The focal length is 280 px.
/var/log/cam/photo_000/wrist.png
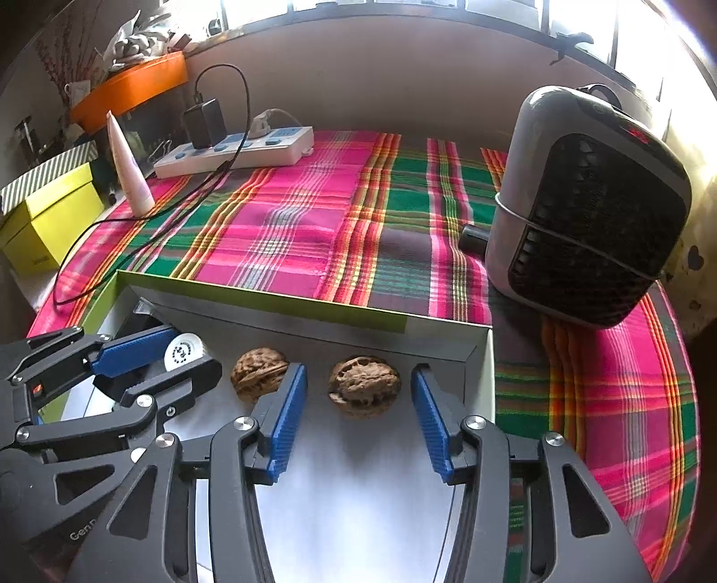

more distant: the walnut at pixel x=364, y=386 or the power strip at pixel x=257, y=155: the power strip
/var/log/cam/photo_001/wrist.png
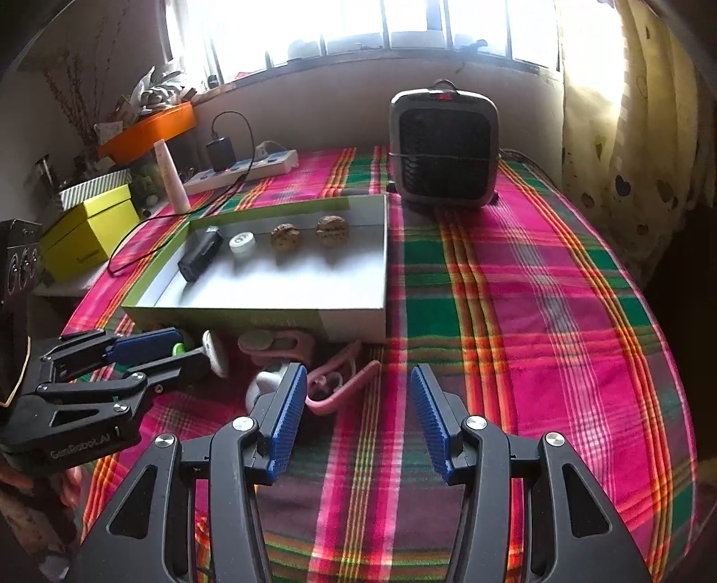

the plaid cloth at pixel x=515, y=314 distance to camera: 18 cm
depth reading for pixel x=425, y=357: 17 cm
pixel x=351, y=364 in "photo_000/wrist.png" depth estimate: 11 cm
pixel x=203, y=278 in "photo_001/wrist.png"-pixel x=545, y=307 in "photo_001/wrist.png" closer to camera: pixel x=545, y=307 in "photo_001/wrist.png"
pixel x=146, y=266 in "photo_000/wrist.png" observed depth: 19 cm
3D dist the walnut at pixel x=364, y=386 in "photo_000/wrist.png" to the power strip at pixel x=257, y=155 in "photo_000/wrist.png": 29 cm
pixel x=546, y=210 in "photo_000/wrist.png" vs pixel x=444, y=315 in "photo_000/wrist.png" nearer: pixel x=546, y=210 in "photo_000/wrist.png"
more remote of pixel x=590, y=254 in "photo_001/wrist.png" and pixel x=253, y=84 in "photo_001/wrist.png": pixel x=253, y=84 in "photo_001/wrist.png"
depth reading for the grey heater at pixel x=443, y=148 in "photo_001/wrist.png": 24 cm
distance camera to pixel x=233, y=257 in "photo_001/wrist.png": 27 cm
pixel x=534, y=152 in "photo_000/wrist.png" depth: 9 cm
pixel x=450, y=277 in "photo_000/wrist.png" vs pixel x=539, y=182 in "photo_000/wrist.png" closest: pixel x=539, y=182 in "photo_000/wrist.png"
